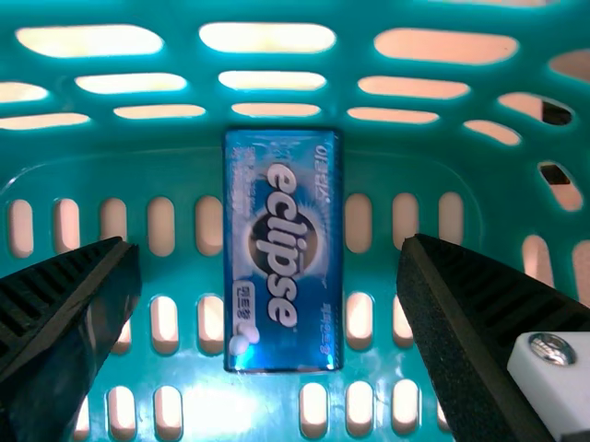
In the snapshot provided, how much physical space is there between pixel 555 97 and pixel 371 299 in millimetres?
88

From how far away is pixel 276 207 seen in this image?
0.370ft

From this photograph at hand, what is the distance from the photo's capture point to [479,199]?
5.34 inches

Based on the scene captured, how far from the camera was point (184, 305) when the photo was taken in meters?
0.138

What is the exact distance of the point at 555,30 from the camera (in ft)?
0.198

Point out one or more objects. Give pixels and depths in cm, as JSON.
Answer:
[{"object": "blue box", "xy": [283, 250], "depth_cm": 11.3}]

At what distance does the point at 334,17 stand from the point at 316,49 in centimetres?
1.2

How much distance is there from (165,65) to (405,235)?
0.100 m

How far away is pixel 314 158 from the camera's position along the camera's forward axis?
0.113 metres

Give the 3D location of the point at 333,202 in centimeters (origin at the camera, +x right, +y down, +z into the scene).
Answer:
(1.2, -0.4, 11.4)

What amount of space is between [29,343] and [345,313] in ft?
0.327

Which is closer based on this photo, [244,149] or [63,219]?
[244,149]

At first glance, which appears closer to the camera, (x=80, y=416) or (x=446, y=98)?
(x=446, y=98)

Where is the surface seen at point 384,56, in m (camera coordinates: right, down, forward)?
(0.018, -0.033, 0.073)

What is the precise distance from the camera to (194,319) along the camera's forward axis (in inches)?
5.43

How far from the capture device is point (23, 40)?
0.224 feet

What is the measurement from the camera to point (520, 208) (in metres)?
0.120

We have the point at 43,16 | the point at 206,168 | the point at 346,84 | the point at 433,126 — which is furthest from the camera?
the point at 206,168
